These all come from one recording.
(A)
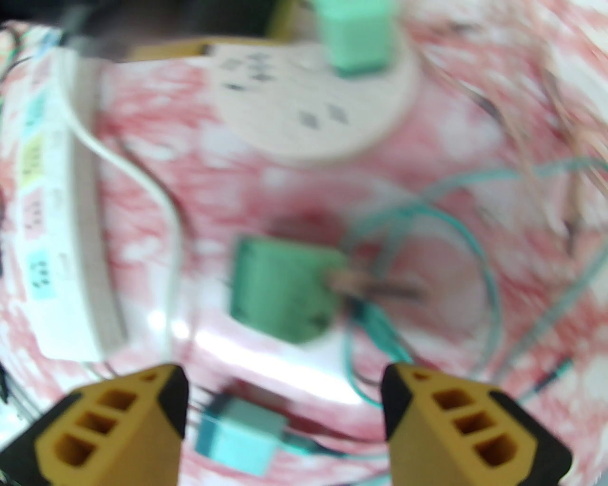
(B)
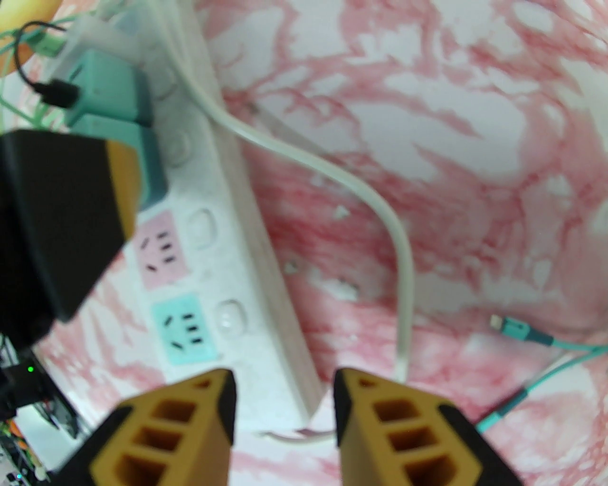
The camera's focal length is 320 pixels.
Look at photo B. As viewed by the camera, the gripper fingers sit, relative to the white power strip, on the right.
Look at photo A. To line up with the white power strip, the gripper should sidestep left.
